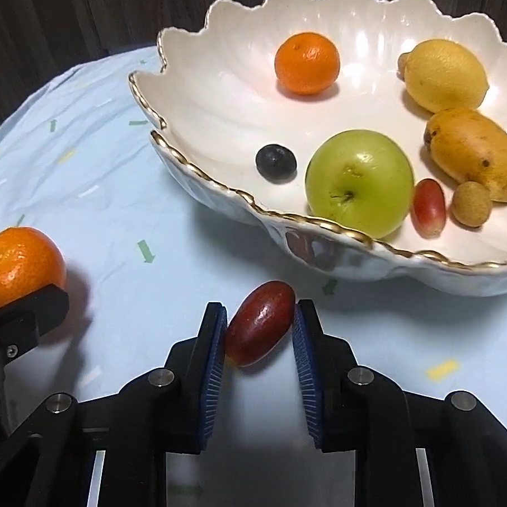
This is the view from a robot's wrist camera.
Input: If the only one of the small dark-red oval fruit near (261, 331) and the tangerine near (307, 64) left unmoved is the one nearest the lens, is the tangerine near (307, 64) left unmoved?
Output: no
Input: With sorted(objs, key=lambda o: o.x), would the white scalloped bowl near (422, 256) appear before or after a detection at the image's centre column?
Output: after
